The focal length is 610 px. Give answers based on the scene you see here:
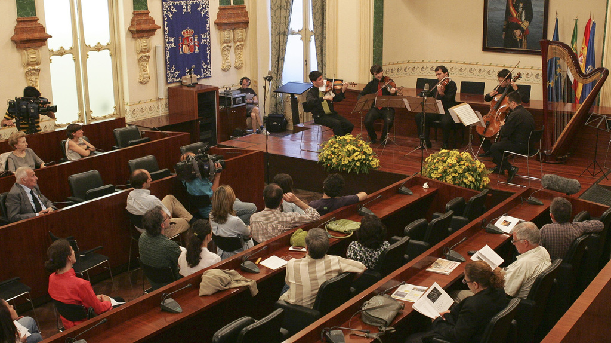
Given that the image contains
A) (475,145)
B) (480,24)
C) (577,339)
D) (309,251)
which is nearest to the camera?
(577,339)

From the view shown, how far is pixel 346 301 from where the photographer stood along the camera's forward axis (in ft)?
14.2

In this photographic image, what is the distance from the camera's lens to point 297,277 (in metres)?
4.21

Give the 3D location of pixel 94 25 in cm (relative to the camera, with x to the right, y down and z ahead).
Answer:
(-327, -225, 948)

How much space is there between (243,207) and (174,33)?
5.13 meters

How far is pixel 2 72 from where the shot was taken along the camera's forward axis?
8273 mm

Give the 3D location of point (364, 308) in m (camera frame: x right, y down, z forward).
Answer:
(0.37, 0.87, 3.88)

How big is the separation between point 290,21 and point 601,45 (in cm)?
565

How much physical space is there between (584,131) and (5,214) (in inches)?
282

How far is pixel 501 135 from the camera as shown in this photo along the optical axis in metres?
7.57

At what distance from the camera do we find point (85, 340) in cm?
362

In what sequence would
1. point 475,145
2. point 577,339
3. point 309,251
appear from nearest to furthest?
point 577,339 → point 309,251 → point 475,145

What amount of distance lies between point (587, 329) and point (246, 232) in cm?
281

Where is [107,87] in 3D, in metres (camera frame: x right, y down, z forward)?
(-3.17, -1.34, 9.77)

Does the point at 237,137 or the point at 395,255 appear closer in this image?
the point at 395,255

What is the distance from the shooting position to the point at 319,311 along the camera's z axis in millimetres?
4082

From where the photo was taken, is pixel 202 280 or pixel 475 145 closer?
pixel 202 280

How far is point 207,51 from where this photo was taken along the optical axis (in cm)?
1118

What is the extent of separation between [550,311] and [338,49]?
7.18 m

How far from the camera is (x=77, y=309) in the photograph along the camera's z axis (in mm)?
4297

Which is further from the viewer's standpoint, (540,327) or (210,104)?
(210,104)

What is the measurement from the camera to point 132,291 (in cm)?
601

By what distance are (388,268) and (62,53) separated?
6572 mm
